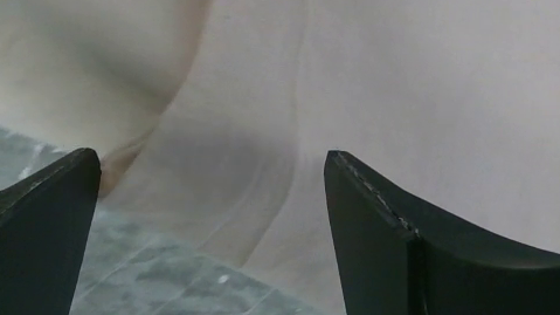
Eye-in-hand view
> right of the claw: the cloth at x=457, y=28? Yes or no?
Yes
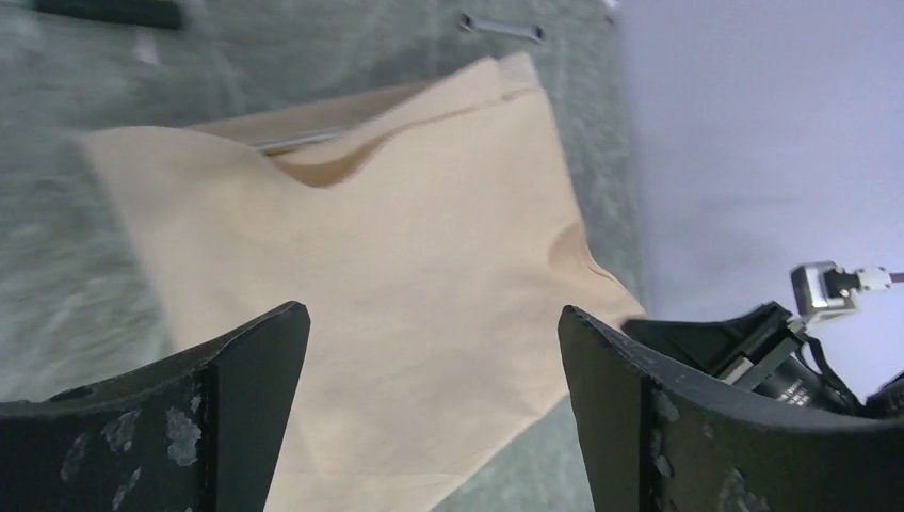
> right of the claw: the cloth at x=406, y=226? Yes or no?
No
